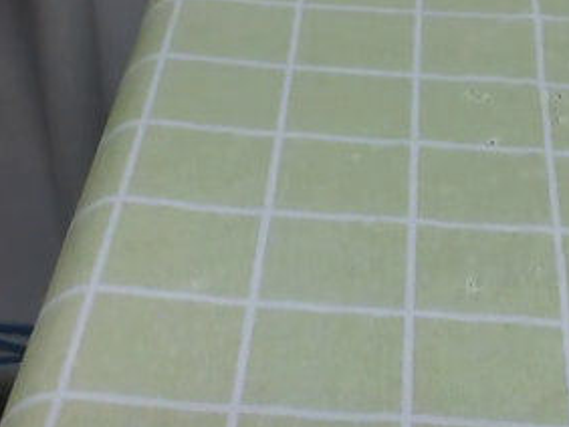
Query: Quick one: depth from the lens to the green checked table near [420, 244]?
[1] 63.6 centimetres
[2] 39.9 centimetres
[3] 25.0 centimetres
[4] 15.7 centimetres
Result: 2
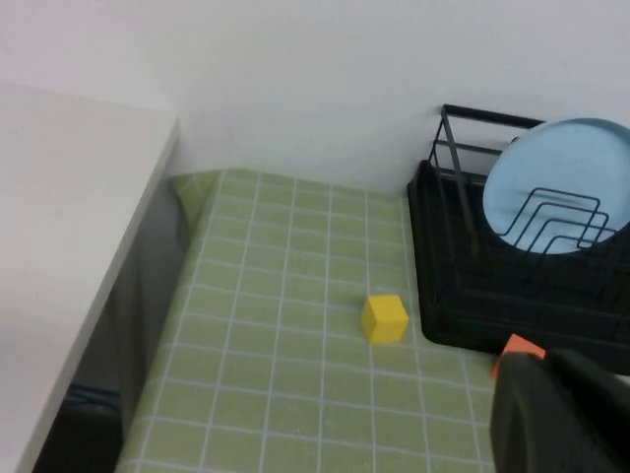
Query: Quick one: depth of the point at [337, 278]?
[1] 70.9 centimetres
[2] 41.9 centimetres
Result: 1
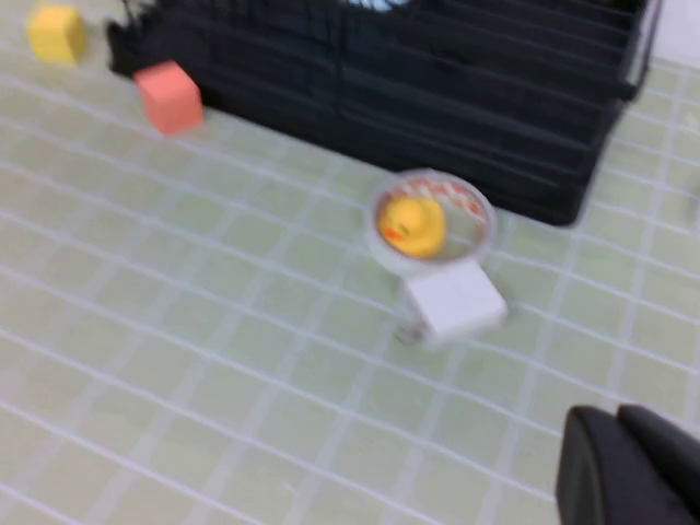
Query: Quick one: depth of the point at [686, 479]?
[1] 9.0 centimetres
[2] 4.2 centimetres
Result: 1
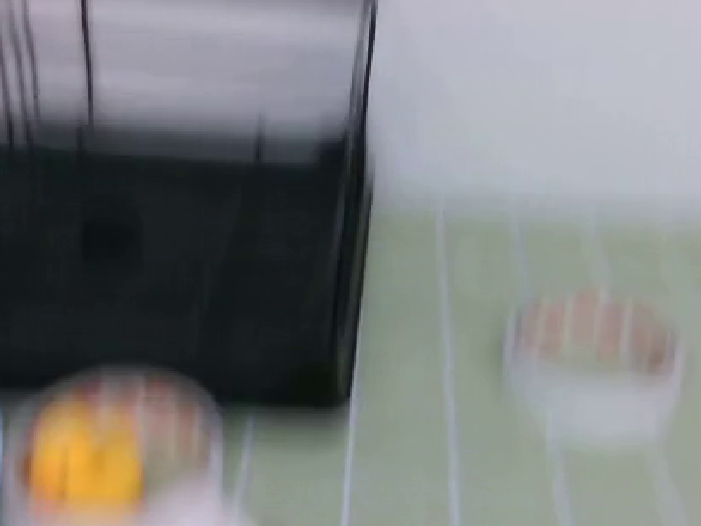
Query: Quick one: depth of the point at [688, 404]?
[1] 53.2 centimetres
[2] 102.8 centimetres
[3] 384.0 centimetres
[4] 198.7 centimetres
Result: 1
